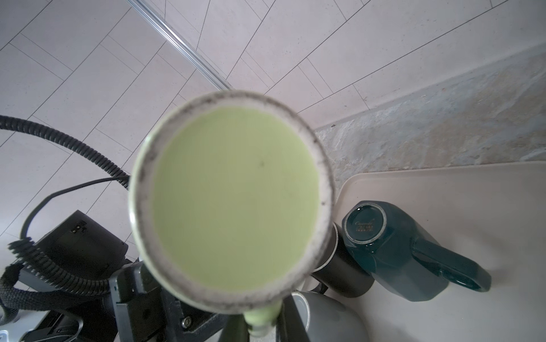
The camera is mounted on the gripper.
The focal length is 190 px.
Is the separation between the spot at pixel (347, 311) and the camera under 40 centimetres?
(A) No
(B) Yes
B
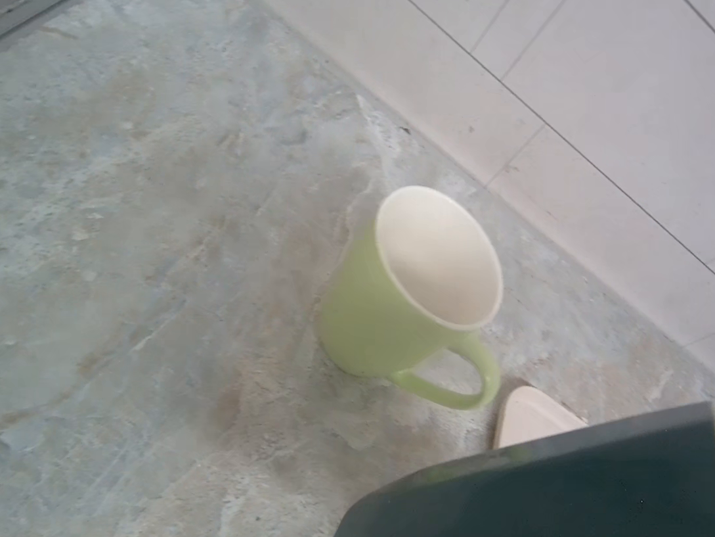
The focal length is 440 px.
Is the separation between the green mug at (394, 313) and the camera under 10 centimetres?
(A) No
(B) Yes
A
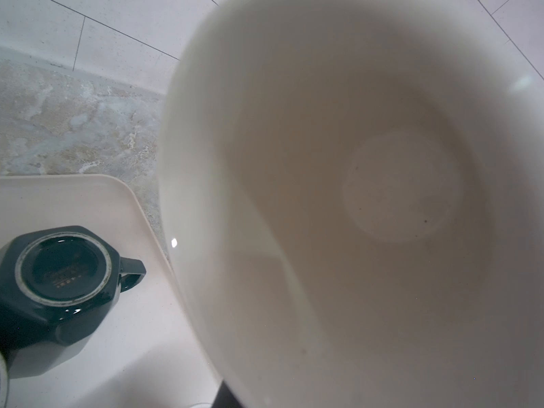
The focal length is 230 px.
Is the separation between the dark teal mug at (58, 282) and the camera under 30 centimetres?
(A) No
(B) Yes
B
